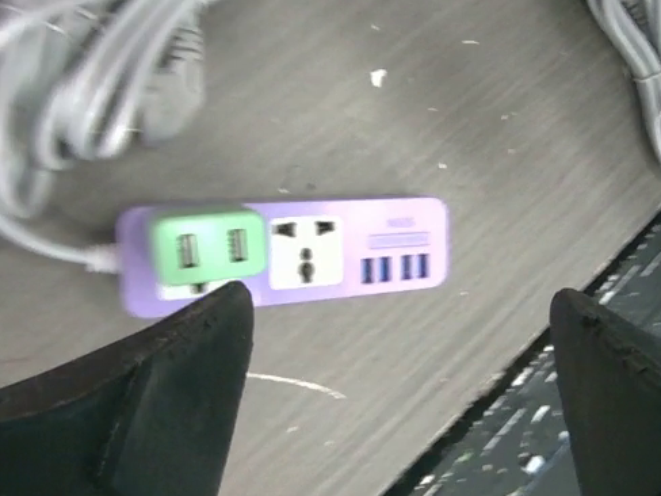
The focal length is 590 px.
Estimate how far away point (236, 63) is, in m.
0.294
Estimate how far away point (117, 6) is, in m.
0.256
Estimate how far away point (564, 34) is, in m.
0.377
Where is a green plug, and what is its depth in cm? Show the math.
Position in the image: (207, 241)
Opposite edges: (152, 248), (267, 244)
Apparent size = √((267 − 152)² + (248 − 244)²) = 115 px
Physical size ≈ 4.0 cm
Distance from the camera = focal length × physical size / apparent size = 590 × 4.0 / 115 = 20.5 cm
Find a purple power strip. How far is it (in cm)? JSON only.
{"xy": [382, 255], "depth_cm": 29.5}
